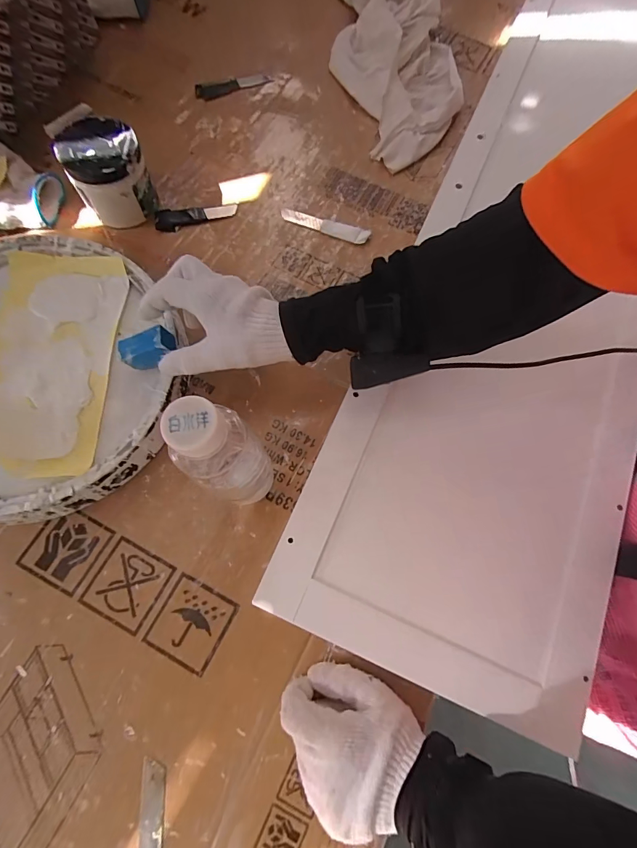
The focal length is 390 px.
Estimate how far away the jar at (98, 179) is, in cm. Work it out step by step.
Opposite edges: (78, 119), (143, 223)
Real span ≈ 14.8 cm
Span in pixels = √((143 − 78)² + (223 − 119)²) = 123 px
Depth = focal length × real span ÷ span in pixels = 390 × 14.8 ÷ 123 = 46.9 cm
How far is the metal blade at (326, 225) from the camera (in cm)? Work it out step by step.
Opposite edges: (280, 214), (369, 239)
Real span ≈ 11.8 cm
Span in pixels = √((369 − 280)² + (239 − 214)²) = 92 px
Depth = focal length × real span ÷ span in pixels = 390 × 11.8 ÷ 92 = 50.0 cm
